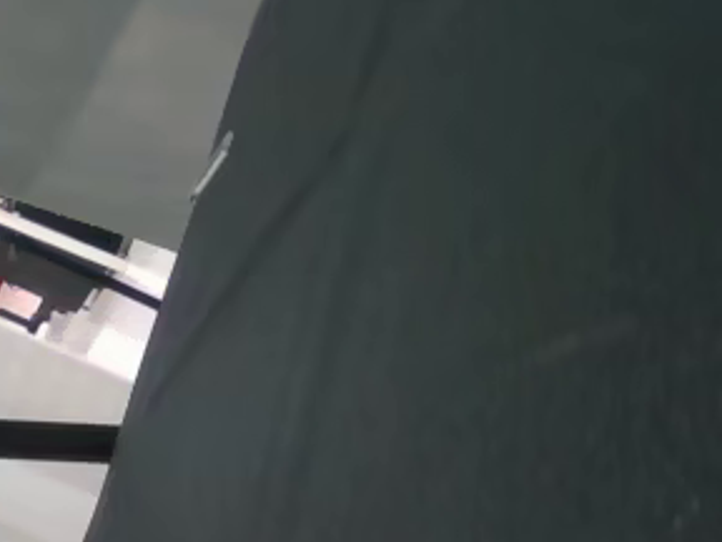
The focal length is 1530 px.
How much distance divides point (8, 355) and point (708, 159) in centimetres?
243.6

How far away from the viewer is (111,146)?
7.717 ft

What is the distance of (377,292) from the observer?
0.441m

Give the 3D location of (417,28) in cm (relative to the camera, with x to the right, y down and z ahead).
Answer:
(2.0, -8.5, 53.4)

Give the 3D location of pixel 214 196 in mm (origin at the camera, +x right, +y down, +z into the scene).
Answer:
(-74, -37, 771)

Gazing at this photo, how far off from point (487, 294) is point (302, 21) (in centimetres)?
42.2

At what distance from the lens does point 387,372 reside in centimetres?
40.1

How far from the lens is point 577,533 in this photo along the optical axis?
0.272 m

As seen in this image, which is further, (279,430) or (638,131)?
(279,430)

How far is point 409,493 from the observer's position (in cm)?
35.0

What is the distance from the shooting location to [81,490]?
8.158 feet

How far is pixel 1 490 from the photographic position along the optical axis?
248.5cm

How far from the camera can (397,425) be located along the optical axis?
0.378m

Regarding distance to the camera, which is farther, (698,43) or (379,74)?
(379,74)

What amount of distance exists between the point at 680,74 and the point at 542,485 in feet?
0.293

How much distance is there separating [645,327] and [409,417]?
0.330 feet

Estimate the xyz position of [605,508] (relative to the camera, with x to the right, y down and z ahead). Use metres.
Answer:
(0.041, 0.040, 0.266)

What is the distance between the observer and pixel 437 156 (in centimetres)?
44.3

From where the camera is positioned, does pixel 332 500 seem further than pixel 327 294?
No

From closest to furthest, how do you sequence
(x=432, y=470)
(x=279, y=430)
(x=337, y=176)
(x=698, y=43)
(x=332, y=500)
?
(x=698, y=43) < (x=432, y=470) < (x=332, y=500) < (x=279, y=430) < (x=337, y=176)

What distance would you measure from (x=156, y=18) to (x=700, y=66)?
184.3 cm

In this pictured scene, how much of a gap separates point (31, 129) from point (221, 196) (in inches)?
64.84

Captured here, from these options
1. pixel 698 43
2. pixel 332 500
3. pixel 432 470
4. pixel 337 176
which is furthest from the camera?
pixel 337 176
